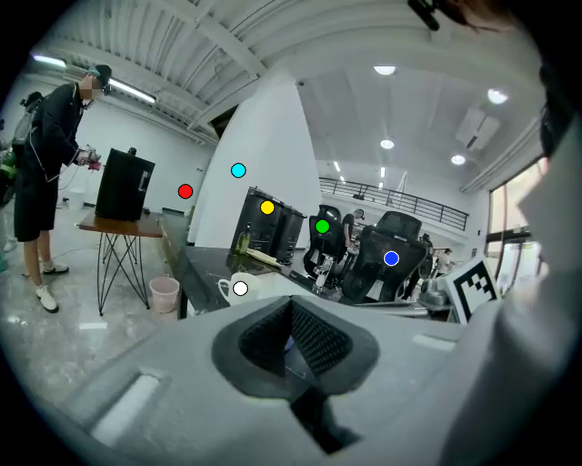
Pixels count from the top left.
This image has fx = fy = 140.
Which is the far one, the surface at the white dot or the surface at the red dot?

The surface at the red dot.

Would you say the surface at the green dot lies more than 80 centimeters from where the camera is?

Yep.

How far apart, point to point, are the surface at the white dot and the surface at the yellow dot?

About 139 centimeters.

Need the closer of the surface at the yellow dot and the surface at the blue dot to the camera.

The surface at the blue dot.

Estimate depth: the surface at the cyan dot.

About 107 centimeters.

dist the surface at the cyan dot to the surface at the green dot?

About 101 centimeters.

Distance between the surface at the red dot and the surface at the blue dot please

About 507 centimeters.

